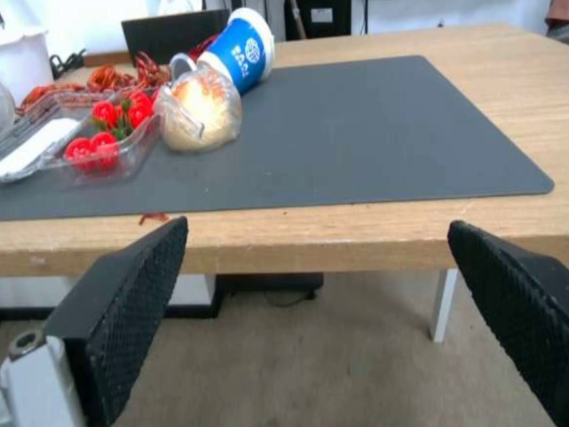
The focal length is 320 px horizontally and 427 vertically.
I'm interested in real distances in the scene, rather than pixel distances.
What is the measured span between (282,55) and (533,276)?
25.21 inches

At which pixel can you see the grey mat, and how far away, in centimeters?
(368,134), 31.9 centimeters

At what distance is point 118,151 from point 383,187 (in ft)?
0.806

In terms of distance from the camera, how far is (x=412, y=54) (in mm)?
541

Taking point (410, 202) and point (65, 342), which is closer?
point (65, 342)

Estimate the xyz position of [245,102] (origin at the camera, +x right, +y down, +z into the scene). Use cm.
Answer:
(-5.5, -11.5, 44.5)

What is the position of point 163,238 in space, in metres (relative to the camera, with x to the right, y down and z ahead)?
(-0.037, 0.006, 0.096)

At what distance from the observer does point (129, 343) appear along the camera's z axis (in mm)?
78

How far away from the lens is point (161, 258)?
9.4 cm

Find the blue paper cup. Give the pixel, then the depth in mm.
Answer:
[242,50], 449 mm

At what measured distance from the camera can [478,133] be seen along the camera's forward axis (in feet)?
0.955

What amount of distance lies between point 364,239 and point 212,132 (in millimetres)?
194

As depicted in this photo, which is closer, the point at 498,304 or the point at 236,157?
the point at 498,304

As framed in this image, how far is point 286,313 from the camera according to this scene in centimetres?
115.4

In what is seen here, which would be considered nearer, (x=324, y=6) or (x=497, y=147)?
(x=497, y=147)

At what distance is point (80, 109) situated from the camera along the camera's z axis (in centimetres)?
45.6

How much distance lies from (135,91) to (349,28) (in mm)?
2406

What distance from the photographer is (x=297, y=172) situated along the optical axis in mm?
281

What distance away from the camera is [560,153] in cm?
24.8
